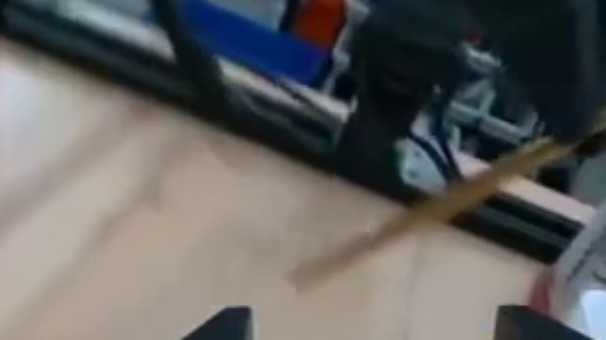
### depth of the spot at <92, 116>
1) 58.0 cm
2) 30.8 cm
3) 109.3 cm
1

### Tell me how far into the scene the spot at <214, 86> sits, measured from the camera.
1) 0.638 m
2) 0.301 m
1

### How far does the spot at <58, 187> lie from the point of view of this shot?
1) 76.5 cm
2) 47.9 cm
2

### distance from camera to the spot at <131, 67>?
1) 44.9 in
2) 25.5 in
2

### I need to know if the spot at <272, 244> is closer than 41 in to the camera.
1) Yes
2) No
1

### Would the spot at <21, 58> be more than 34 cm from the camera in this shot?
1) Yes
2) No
1

